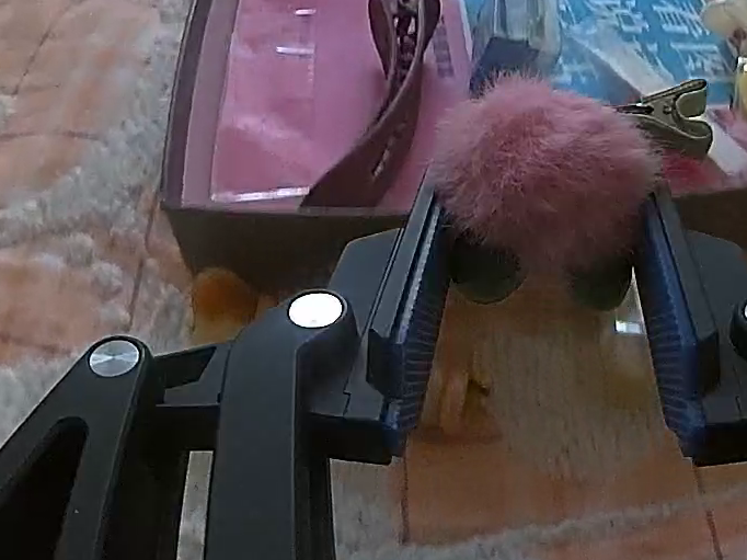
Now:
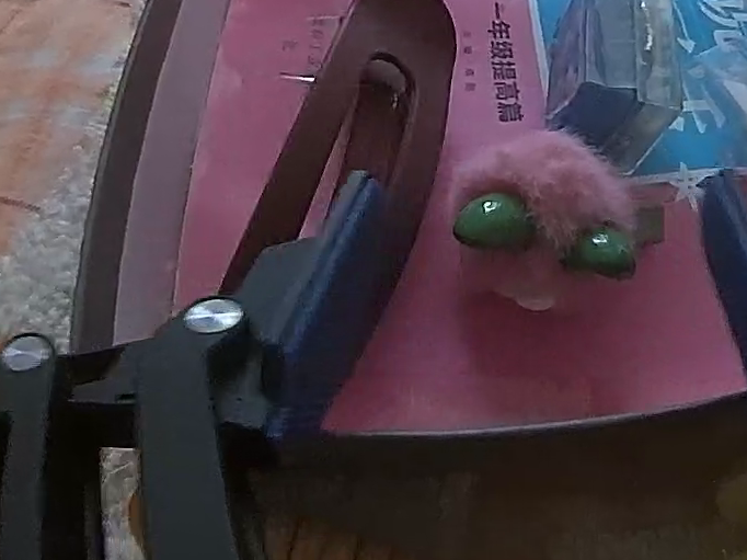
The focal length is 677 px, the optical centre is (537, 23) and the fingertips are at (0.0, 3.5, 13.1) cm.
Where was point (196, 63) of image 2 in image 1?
[220, 43]
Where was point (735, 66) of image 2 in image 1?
[611, 42]
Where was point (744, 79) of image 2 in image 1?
[617, 51]
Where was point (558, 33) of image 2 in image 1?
[478, 18]
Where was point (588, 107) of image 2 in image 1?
[496, 50]
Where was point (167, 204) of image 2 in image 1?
[206, 130]
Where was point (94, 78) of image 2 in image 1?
[140, 52]
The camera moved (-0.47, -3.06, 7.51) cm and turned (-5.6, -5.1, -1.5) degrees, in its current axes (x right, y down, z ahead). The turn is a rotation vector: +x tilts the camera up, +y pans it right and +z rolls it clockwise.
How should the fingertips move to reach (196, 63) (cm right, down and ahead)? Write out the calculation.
In image 1: (220, 43)
Lens distortion: large, but it mostly cancels out here
Without the rotation = (220, 43) rotated by (5.6, 5.1, 1.5) degrees = (291, -30)
Disparity in x = 291 − 196 = 95 px
Pixels from centre = 291 − 537 = -246 px
Depth = (focal length × move right − pixels from centre × move ahead) / disparity = (677 × (-0.47) − (-246) × 7.51) / 95 = (-318.19 − (-1847.46)) / 95 = 1529.27 / 95 = 16.1 cm
Right of the camera ≈ -8.9 cm
Down from the camera ≈ 1.0 cm
Offset = (right, down, depth) − fingertips = (-8.9, 1.0, 16.1) − (0.0, 3.5, 13.1) = (-8.9, -2.5, 3.0) cm
If I closed now, would that point be between the fingertips? no
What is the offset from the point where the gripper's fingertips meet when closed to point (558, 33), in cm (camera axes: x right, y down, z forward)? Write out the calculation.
In image 1: (478, 18)
Lens distortion: small
Without the rotation = (478, 18) rotated by (5.6, 5.1, 1.5) degrees = (539, -49)
Disparity in y = -49 − 33 = -82 px
Pixels from centre = -49 − 23 = -72 px
Depth = (focal length × move down − pixels from centre × move ahead) / disparity = (677 × (-3.06) − (-72) × 7.51) / (-82) = (-2071.62 − (-540.72)) / (-82) = -1530.9 / (-82) = 18.7 cm
Right of the camera = (x − centre x) × depth / focal length = (558 − 537) × 18.7 / 677 = 0.6 cm
Down from the camera = (y − centre y) × depth / focal length = (33 − 23) × 18.7 / 677 = 0.3 cm
Offset = (right, down, depth) − fingertips = (0.6, 0.3, 18.7) − (0.0, 3.5, 13.1) = (0.6, -3.2, 5.6) cm
If I closed now, would that point be between the fingertips? no
